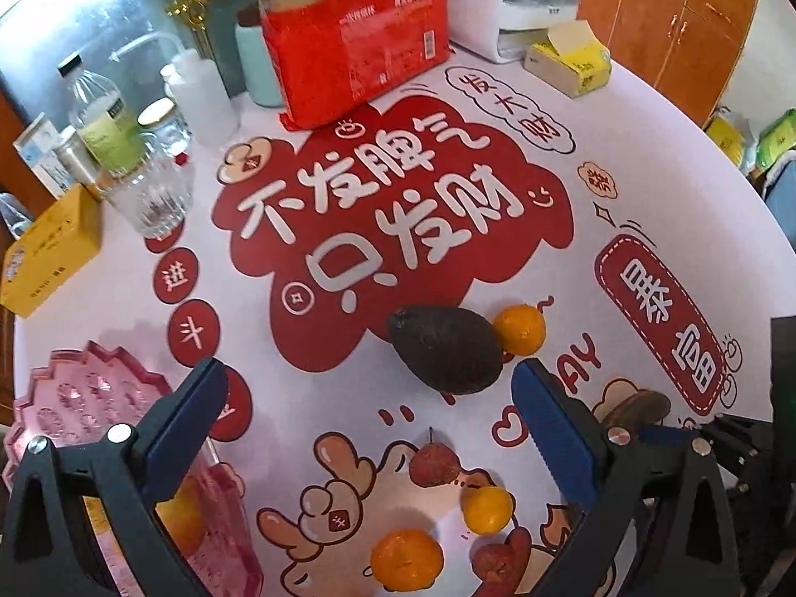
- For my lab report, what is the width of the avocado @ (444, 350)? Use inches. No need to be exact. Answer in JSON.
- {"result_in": 3}
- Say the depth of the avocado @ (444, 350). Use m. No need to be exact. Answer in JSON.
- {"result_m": 0.20}
